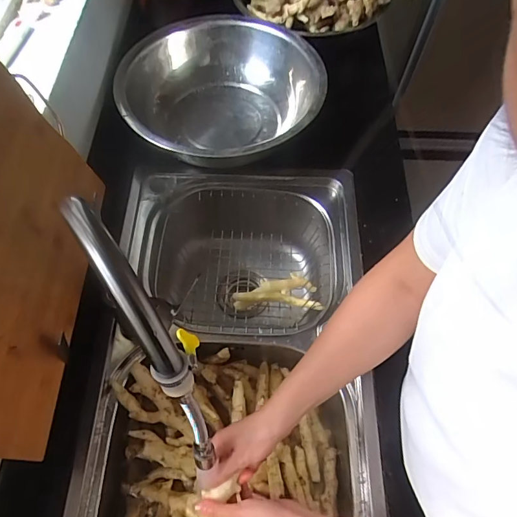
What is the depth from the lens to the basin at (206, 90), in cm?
81.2
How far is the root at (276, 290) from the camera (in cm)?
77.0
